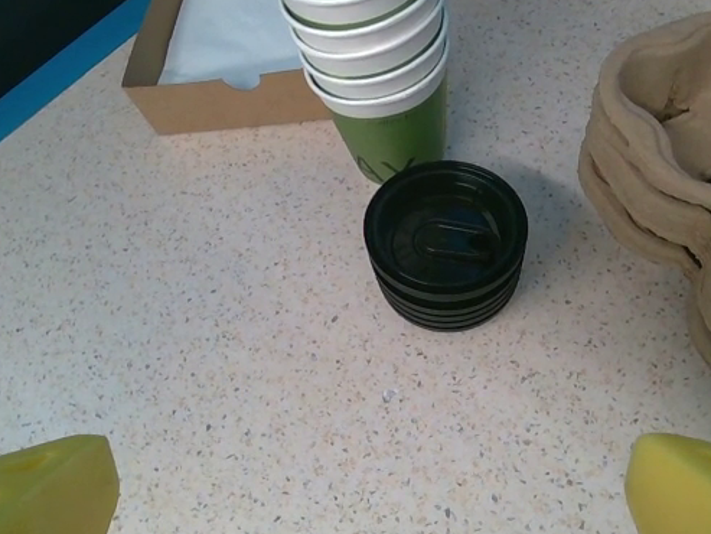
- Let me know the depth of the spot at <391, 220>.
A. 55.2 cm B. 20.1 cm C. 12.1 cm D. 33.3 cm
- D
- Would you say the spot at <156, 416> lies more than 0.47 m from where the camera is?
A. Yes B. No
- B
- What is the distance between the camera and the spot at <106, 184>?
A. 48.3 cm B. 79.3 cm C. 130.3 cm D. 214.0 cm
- A
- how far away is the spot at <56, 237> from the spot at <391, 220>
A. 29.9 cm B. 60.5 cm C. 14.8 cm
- A
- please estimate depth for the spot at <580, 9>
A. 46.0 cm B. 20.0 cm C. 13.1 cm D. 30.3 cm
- A
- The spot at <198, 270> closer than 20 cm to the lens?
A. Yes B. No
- B
